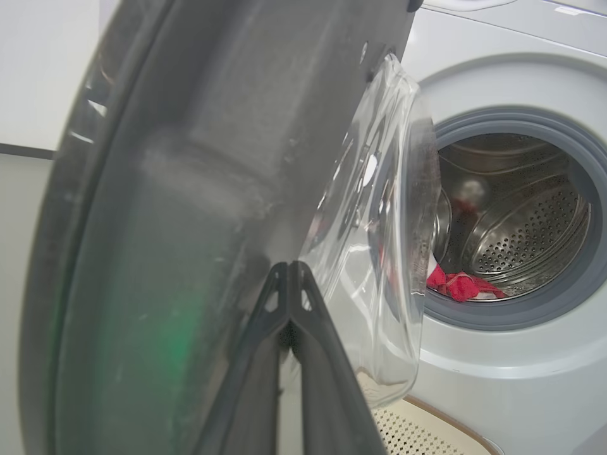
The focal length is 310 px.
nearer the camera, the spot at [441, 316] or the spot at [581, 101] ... The spot at [581, 101].
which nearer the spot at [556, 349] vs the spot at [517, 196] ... The spot at [556, 349].
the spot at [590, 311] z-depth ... 17 in.
